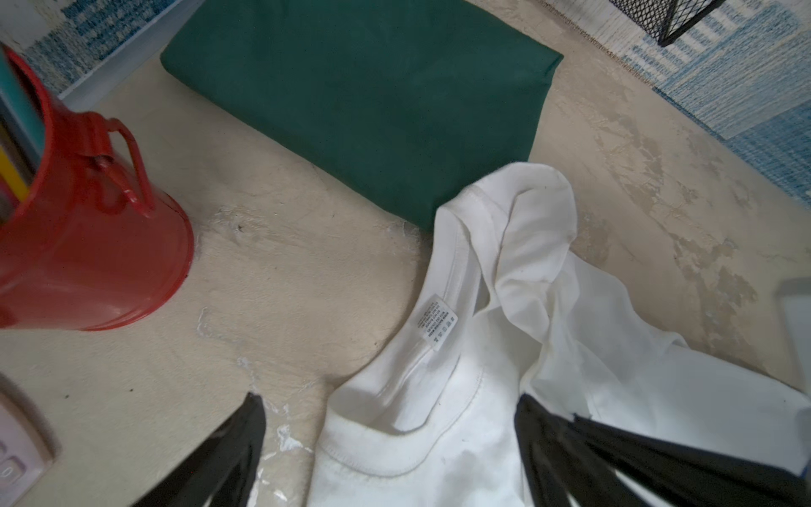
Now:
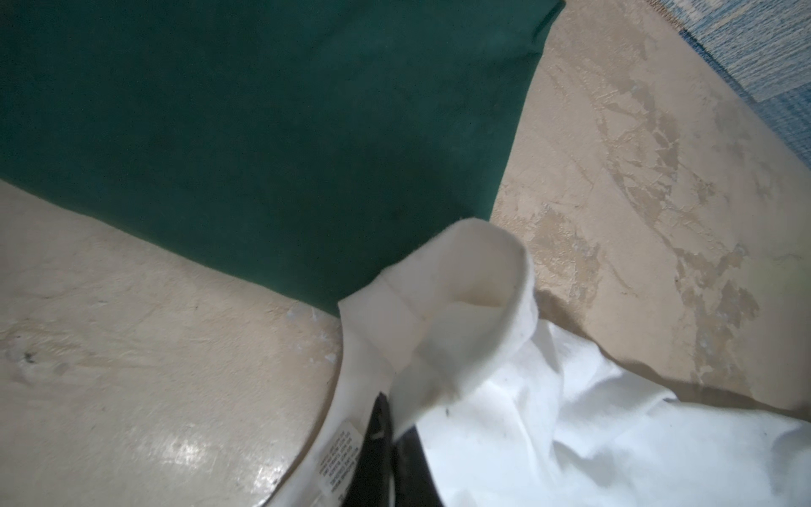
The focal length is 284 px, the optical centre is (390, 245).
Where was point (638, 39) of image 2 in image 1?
[619, 89]
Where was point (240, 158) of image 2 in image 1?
[375, 123]
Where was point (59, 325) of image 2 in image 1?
[257, 213]
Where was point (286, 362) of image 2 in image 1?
[385, 260]
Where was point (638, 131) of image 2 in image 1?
[627, 147]
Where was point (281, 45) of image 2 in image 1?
[396, 71]
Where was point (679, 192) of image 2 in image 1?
[667, 192]
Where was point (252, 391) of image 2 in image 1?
[363, 275]
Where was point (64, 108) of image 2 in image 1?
[293, 88]
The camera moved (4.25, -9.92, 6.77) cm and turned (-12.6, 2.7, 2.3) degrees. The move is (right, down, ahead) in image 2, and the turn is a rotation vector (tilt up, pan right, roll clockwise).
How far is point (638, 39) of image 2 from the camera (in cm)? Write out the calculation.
Same point in image 1: (619, 89)
Lens distortion: small, but non-square pixels can throw off triangulation
Estimated depth: about 25.6 cm
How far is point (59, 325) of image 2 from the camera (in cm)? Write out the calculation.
Same point in image 1: (257, 213)
Lens distortion: small
Corrected for the turn = (257, 213) rotated by (12.6, -2.7, -2.3) degrees = (231, 152)
Parallax in y = 152 - 325 = -173 px
Pixels from centre = 152 - 245 = -93 px
Depth = (focal length * move down - pixels from centre * move ahead) / parallax = (284 * (-9.92) - (-93) * 6.77) / (-173) = (-2817.28 - (-629.61)) / (-173) = -2187.67 / (-173) = 12.6 cm
